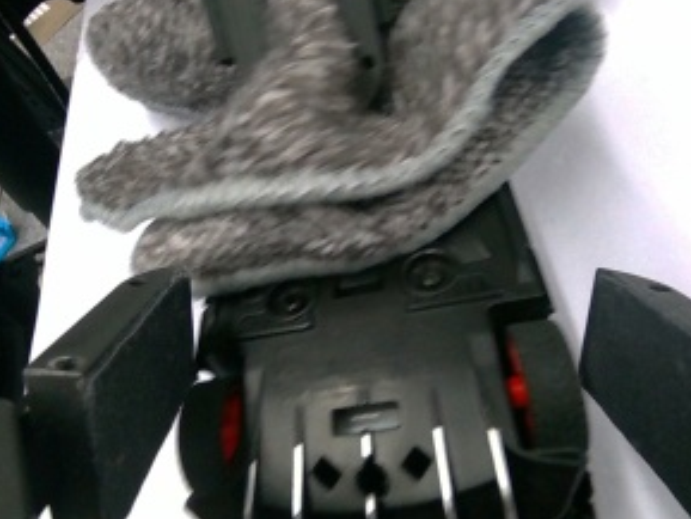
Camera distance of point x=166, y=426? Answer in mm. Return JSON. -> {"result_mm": 82}
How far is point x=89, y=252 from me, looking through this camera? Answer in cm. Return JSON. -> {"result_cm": 17.6}
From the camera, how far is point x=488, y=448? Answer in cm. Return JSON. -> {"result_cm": 9.3}
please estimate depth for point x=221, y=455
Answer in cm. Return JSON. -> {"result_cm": 8.5}
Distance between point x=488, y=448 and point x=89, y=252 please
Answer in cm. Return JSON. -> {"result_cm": 14.5}
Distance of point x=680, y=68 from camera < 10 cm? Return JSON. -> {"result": false}
